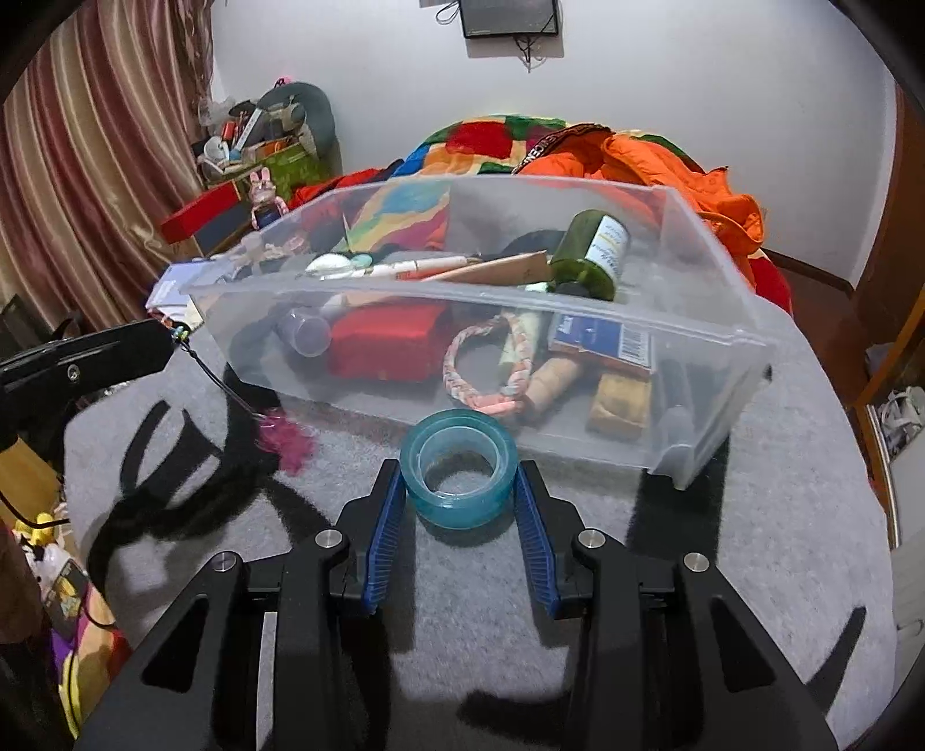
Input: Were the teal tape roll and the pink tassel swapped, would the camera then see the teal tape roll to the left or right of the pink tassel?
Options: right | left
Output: left
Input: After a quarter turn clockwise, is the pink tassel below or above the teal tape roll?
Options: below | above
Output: above
